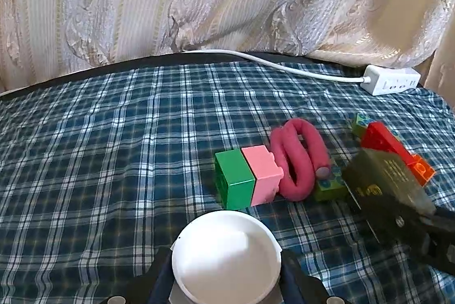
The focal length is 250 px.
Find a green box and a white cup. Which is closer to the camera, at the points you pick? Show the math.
Green box: pixel (234, 176), depth: about 16.6 cm
White cup: pixel (224, 257), depth: about 11.5 cm
Depths: 11.5 < 16.6
Closer to the camera: white cup
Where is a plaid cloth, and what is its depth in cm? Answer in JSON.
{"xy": [46, 198], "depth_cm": 18.1}
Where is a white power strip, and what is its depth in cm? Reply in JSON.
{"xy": [387, 81], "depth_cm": 32.2}
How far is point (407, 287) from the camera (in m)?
0.144
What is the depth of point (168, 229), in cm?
17.1
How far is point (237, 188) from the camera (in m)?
0.167
